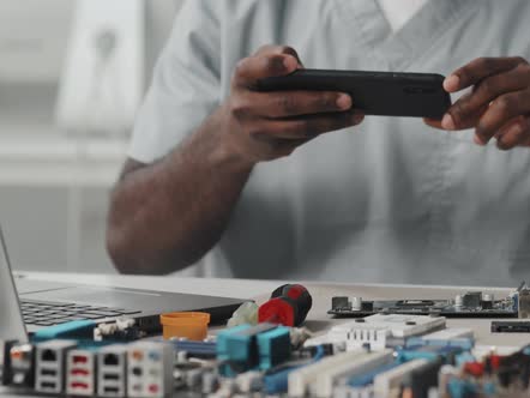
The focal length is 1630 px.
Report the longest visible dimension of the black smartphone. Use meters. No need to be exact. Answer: roughly 0.2 metres
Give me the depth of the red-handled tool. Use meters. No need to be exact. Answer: roughly 1.2 metres
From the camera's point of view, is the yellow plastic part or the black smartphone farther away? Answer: the black smartphone
